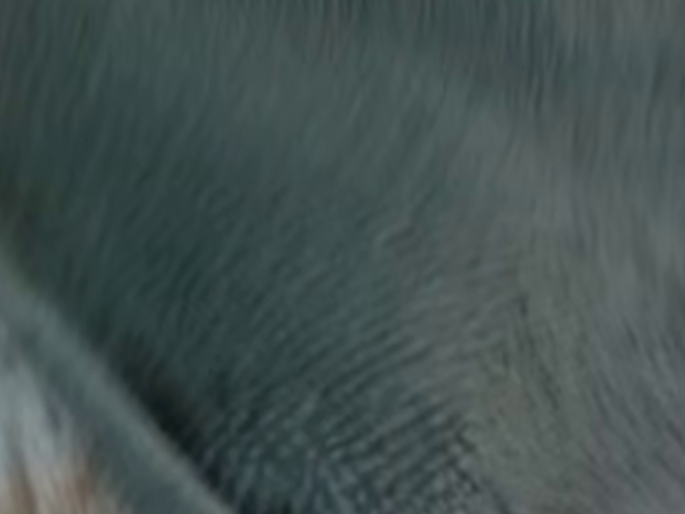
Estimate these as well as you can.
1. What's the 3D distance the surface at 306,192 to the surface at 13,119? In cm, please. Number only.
3.3
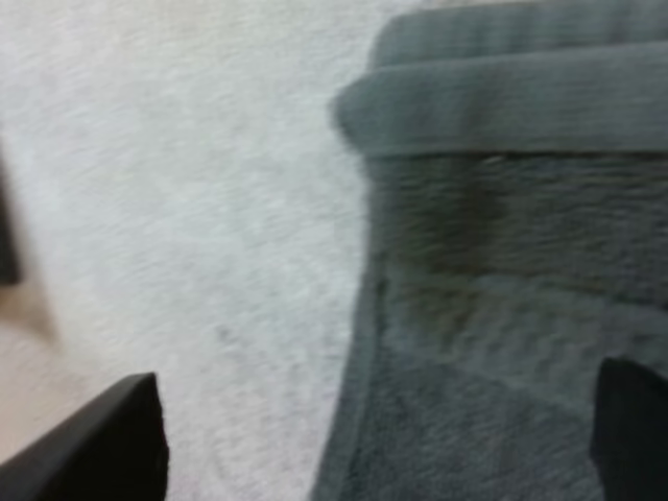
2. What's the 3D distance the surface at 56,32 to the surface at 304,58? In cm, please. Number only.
13.0
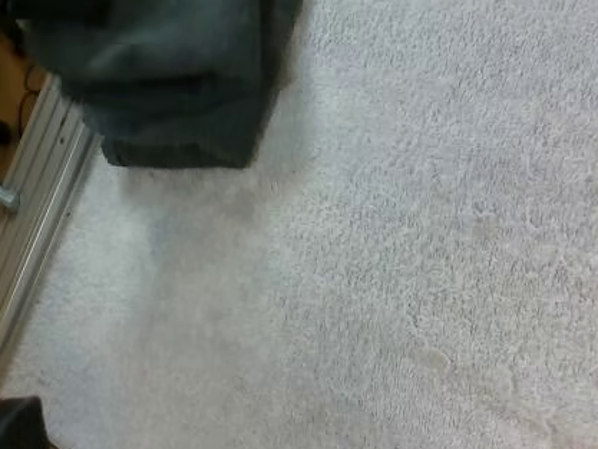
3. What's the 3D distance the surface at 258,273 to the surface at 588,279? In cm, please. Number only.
19.7
